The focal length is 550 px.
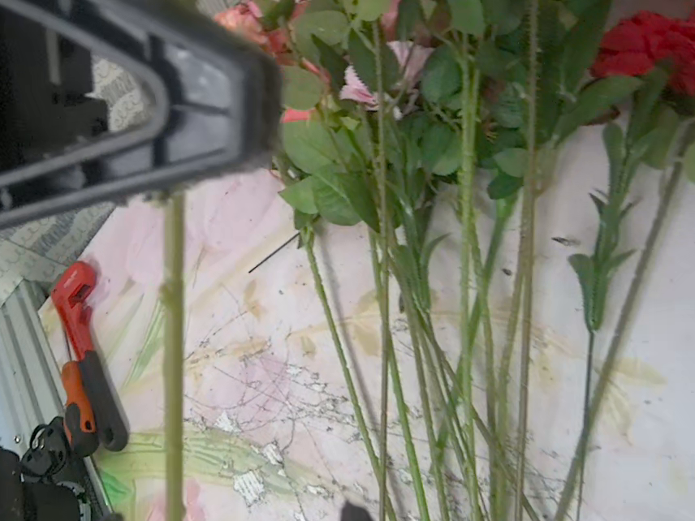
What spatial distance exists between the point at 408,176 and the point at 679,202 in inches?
6.24

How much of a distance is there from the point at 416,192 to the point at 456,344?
0.337 ft

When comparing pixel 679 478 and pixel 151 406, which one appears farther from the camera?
pixel 151 406

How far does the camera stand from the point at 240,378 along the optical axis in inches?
18.48

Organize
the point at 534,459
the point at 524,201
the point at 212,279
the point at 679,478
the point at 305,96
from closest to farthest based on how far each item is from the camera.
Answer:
the point at 679,478
the point at 534,459
the point at 524,201
the point at 305,96
the point at 212,279

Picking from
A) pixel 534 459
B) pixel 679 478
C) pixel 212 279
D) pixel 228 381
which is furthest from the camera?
pixel 212 279

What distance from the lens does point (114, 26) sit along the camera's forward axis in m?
0.074

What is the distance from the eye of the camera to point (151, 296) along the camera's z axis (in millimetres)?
543

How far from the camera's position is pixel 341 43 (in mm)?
443

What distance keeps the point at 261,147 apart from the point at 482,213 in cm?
37.3

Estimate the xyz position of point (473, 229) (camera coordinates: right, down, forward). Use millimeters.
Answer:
(81, -21, 402)

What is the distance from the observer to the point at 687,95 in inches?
14.81

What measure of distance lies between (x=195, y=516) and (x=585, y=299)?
32.6 cm

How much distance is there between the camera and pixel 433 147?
15.40 inches

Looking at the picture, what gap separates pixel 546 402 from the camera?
378 millimetres

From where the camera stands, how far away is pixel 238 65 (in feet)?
0.236

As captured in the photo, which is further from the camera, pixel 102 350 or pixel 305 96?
pixel 102 350

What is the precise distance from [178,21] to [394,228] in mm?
342

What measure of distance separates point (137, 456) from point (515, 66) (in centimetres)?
42.7

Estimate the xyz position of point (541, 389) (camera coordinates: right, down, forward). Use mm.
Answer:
(115, 74, 381)

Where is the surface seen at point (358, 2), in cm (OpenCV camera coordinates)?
(0.5, -17.4, 39.5)

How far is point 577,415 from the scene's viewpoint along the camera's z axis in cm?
36.9

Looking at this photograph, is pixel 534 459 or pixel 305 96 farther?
pixel 305 96
